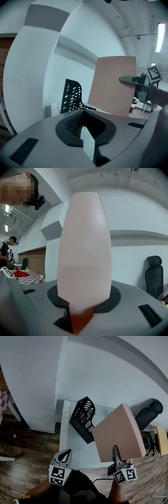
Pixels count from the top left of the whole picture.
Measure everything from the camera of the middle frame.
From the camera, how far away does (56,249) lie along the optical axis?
622 millimetres

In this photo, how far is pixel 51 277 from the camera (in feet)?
1.921

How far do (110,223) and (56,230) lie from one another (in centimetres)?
67.0

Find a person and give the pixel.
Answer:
[5,255]

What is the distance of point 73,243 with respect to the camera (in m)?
0.055

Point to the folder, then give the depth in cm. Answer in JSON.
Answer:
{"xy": [85, 250], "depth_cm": 5.3}

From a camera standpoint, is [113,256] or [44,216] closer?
[113,256]

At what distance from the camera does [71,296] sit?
0.145 ft

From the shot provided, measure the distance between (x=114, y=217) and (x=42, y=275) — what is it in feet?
5.315

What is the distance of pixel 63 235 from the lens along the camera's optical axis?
0.057 m

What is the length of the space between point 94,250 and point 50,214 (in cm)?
97.0

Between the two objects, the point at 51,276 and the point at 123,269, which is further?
the point at 51,276

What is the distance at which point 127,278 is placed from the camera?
1.528ft

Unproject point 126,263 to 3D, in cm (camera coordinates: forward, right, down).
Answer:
(50.0, 53.8, 14.9)

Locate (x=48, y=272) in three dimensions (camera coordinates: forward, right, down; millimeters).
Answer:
(622, -540, 310)

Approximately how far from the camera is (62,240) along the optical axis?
5.6 cm

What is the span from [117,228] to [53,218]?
0.809m

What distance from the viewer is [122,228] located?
1.404 ft

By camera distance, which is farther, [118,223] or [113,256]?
[113,256]
